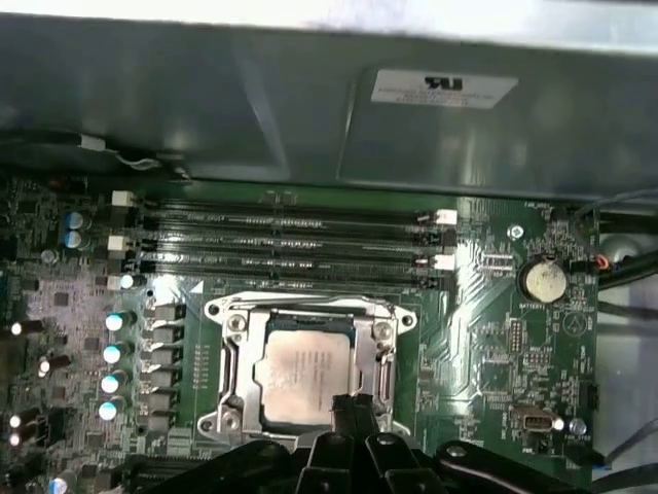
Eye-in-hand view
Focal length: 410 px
* **nearer to lens (the grey case wall seen at (x=206, y=103) / the socket seen at (x=308, y=372)):** The grey case wall.
* **the round coin battery seen at (x=542, y=279) observed depth:** 20.1 cm.
* **distance from camera to the point at (x=199, y=249):** 20.1 cm.
* **distance camera to the point at (x=84, y=139):** 15.6 cm.
* **the point at (x=69, y=178)–the socket seen at (x=308, y=372) distance:** 15.3 cm.
* **distance camera to the point at (x=69, y=178):** 20.2 cm.
